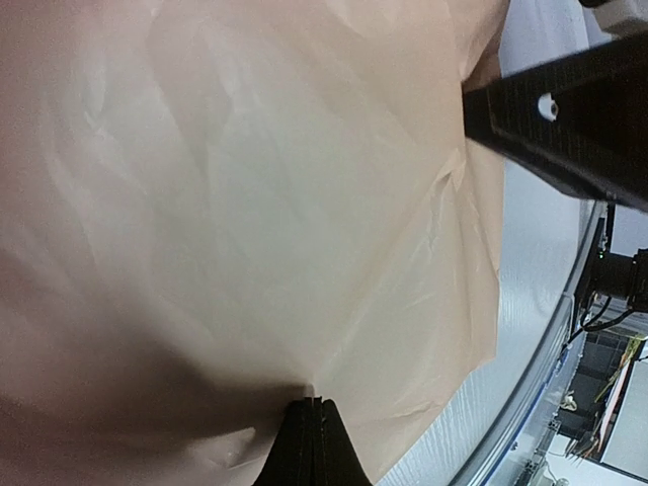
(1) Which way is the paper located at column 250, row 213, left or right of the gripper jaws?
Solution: Left.
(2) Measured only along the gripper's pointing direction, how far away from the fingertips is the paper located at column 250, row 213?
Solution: Around 5 millimeters.
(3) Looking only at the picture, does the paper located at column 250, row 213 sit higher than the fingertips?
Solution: Yes.
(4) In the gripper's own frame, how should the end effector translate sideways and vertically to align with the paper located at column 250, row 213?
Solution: Left by 14 millimeters, up by 60 millimeters.
